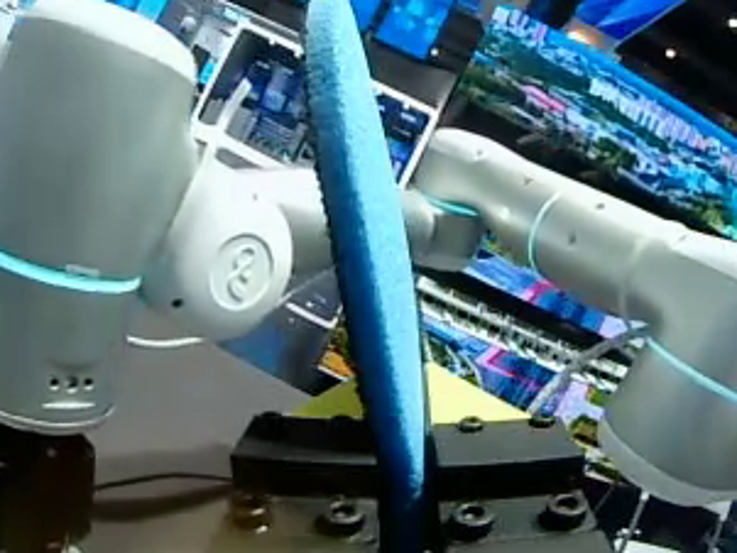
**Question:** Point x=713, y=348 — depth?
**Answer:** roughly 1 ft

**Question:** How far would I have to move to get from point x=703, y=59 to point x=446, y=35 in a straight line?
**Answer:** roughly 12 ft

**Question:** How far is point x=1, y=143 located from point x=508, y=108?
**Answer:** roughly 7 ft

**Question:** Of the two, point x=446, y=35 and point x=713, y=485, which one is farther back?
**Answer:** point x=446, y=35

